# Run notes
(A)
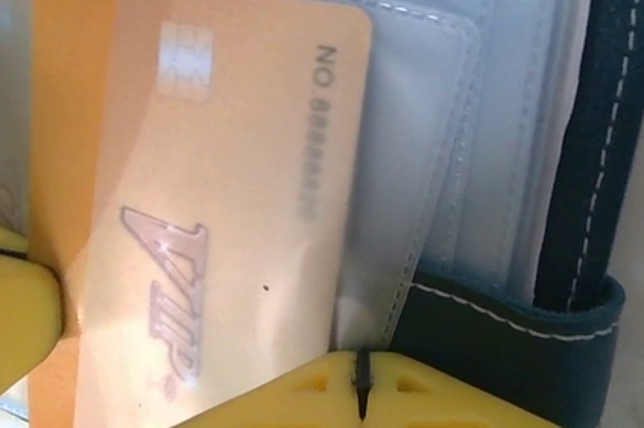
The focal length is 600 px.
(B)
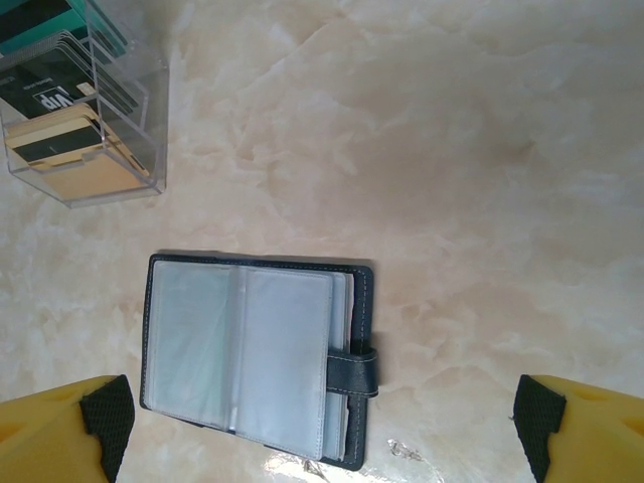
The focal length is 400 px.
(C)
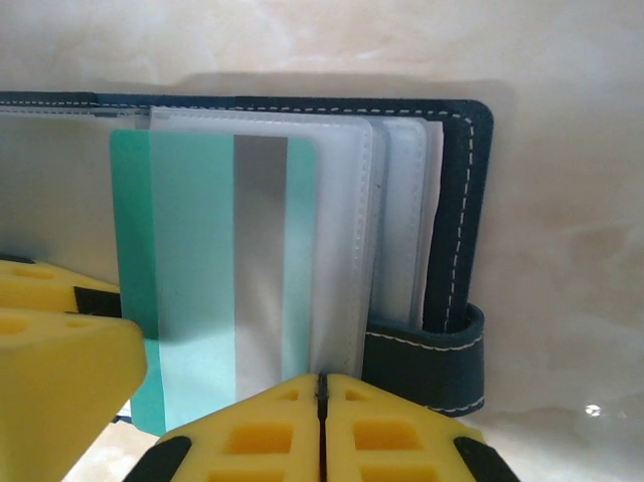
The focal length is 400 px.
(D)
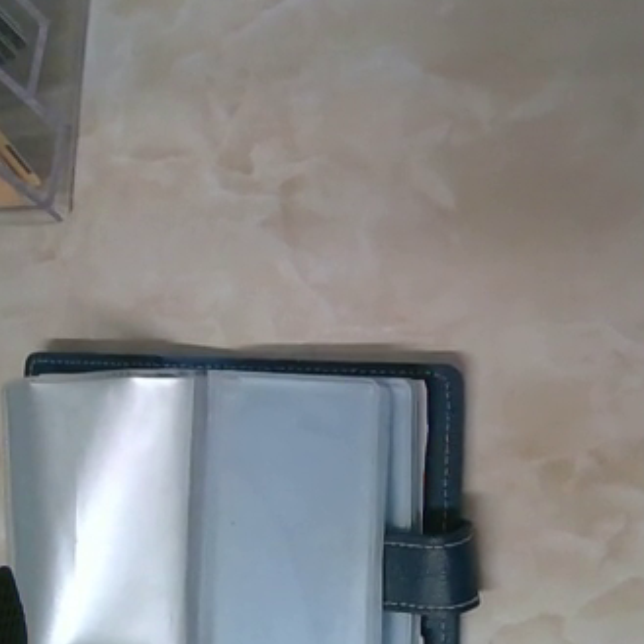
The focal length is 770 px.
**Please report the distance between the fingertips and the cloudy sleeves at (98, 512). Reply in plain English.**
Distance from the claw tips to the cloudy sleeves at (98, 512) is estimated at 18.0 cm.

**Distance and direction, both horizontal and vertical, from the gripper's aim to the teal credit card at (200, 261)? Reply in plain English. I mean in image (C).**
Aligning the claw with the teal credit card at (200, 261) in the gripper's frame takes 3.0 cm left and 2.8 cm up.

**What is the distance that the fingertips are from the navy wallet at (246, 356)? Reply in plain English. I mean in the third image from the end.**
Distance from the fingertips to the navy wallet at (246, 356): 14.0 cm.

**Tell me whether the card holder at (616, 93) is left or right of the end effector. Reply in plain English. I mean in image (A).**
Relative to my fingers, the card holder at (616, 93) is on my right.

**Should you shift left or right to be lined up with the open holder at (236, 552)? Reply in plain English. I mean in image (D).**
Compared with the jaws, the open holder at (236, 552) is off to the left.

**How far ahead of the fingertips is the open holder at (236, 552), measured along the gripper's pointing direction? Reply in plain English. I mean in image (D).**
Counting only the direction the gripper points, the open holder at (236, 552) is ahead of the jaw tips by 10.5 cm.

